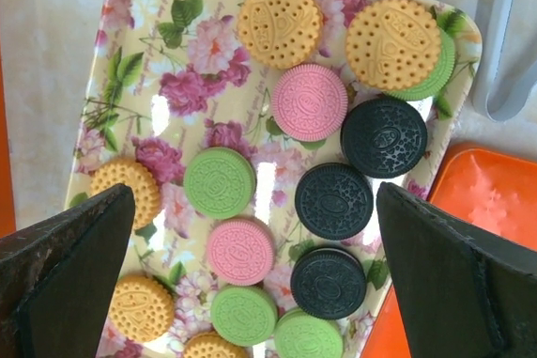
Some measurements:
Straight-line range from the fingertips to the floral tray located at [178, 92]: 13 cm.
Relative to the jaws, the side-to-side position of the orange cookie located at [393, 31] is 7 cm right.
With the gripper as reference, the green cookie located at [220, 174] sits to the left.
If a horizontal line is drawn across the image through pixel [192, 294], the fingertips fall above it.
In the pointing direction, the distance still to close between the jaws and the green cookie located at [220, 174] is 6 cm.
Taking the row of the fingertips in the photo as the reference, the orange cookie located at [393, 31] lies above it.
